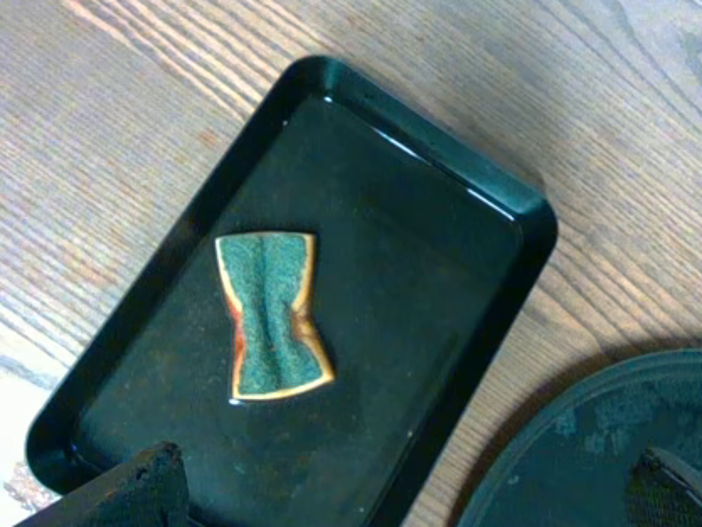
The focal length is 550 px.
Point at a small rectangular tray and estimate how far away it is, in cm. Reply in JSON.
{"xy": [342, 170], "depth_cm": 34.3}
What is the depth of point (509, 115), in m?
0.373
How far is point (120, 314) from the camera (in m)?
0.280
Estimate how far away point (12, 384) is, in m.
0.296
